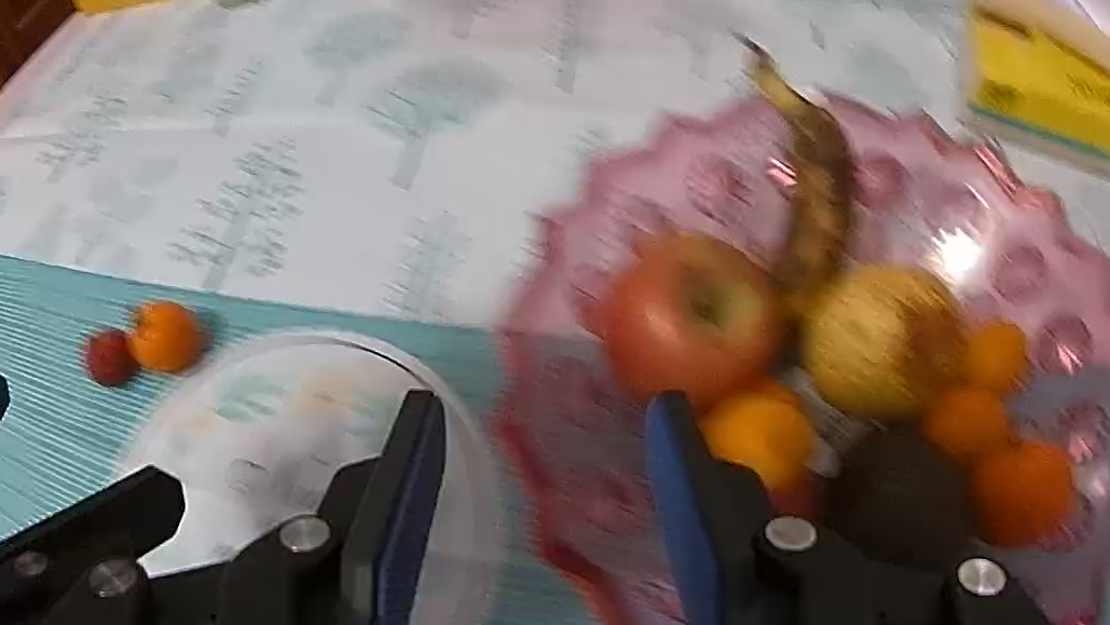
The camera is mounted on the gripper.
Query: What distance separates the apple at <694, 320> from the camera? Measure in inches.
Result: 8.4
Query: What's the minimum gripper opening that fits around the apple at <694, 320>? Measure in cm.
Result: 6.3
